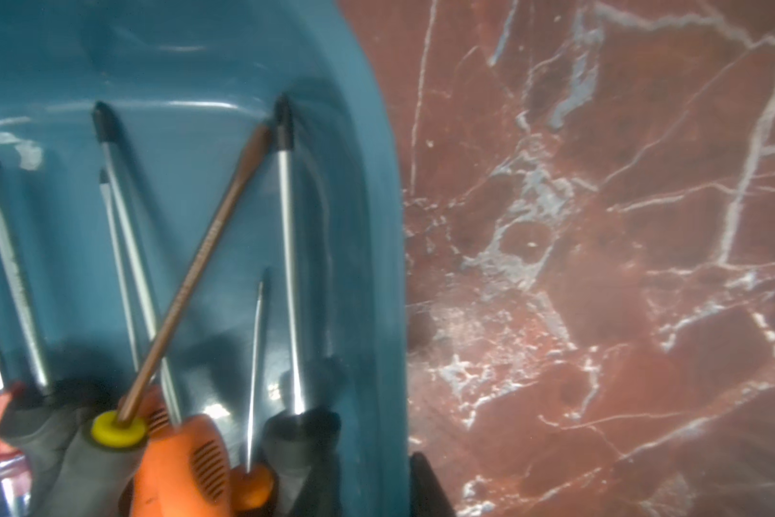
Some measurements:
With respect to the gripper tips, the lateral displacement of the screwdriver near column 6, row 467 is 12.0 centimetres to the left.
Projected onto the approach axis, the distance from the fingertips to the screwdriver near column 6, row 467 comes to 0.7 centimetres.
